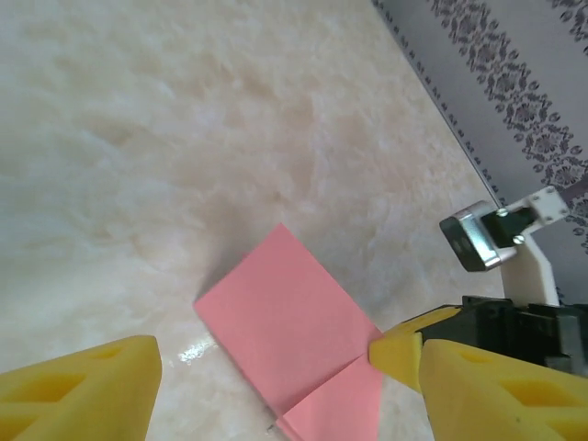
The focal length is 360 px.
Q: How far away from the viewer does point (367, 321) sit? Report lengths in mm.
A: 243
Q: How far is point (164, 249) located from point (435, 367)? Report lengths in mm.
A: 224
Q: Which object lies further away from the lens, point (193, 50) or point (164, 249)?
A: point (193, 50)
